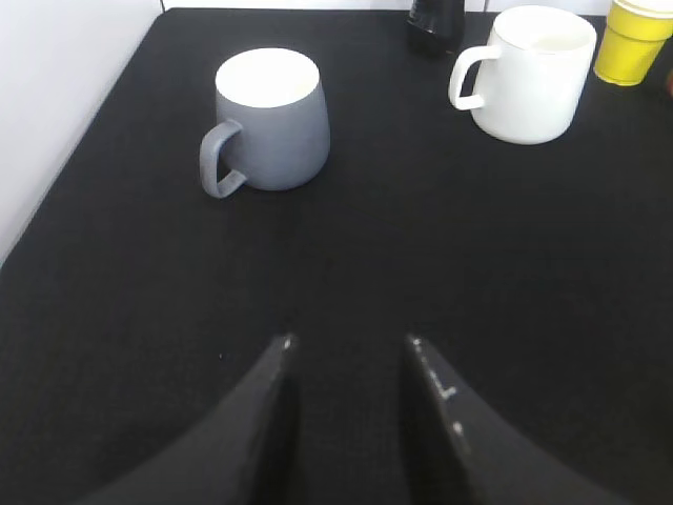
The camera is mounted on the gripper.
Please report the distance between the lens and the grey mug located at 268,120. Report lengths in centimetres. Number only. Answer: 36.9
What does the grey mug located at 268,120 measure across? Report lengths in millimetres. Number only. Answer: 87
